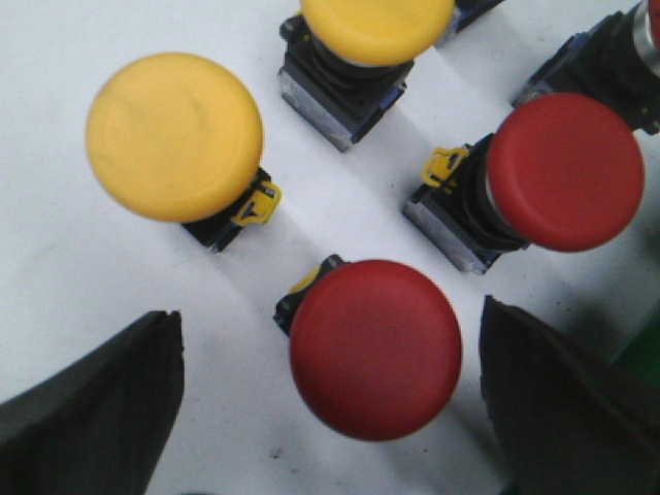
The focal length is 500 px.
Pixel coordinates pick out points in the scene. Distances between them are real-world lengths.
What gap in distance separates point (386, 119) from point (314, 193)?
41 mm

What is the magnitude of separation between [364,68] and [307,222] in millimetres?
67

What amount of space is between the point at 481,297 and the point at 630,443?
124mm

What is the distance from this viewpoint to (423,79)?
0.655 feet

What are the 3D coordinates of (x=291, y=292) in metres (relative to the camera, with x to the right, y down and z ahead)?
(-0.011, 0.020, 0.146)

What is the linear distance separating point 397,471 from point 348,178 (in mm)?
106

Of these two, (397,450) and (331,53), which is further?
(397,450)

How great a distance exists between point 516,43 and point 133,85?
0.517ft

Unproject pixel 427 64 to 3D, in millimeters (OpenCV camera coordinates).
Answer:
(38, -63, 201)

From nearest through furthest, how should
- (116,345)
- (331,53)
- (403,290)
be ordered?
(116,345) < (403,290) < (331,53)

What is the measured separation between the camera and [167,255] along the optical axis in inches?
7.07

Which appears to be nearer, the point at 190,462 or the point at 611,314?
the point at 190,462

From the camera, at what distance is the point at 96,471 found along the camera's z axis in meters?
0.08

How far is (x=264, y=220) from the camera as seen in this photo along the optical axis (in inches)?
5.84

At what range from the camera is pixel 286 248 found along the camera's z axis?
0.606 ft

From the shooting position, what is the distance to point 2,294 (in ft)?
0.56

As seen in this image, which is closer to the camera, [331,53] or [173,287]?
[331,53]

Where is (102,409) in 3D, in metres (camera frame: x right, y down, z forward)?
(-0.035, 0.029, 0.079)

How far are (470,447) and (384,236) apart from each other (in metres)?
0.08

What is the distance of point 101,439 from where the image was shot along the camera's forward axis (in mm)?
78

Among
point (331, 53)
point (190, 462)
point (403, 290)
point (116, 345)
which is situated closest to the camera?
point (116, 345)

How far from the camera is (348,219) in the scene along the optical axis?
189 mm

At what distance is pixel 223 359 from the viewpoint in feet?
0.58
